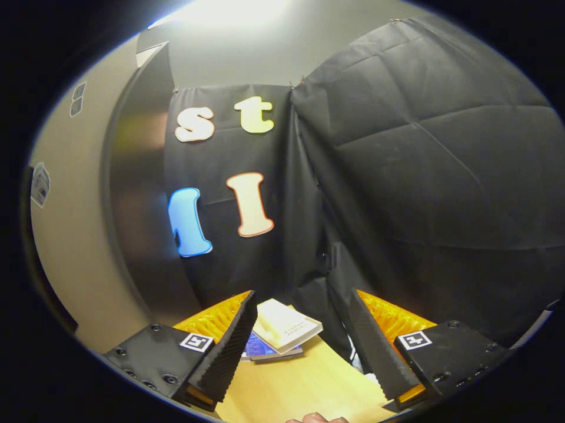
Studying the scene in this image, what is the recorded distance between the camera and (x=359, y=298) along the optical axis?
115mm

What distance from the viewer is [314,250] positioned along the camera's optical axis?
0.86 meters

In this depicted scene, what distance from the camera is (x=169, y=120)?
2.116 ft

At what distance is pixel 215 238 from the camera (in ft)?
2.40

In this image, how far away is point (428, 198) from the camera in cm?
37.7

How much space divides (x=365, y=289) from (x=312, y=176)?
2.117ft

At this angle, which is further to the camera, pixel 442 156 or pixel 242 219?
pixel 242 219

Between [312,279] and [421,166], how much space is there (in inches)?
29.51

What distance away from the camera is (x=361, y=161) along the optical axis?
0.56 m

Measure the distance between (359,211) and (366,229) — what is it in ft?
0.26

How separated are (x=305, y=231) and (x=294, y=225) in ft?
0.20

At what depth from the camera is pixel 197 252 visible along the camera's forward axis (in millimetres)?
663

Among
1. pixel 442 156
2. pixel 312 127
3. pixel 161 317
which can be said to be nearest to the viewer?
pixel 161 317

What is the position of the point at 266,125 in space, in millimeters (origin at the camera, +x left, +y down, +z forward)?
(91, -503, 872)

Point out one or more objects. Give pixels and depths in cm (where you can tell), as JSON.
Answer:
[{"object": "wooden tabletop", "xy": [301, 381]}, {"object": "grey panel", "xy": [136, 194]}, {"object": "black cloth wall", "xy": [431, 176], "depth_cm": 35.7}]

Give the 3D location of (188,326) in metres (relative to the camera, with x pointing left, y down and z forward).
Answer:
(0.059, 0.076, 0.080)

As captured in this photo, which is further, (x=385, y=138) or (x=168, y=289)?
(x=385, y=138)

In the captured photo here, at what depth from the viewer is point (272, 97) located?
0.90 metres
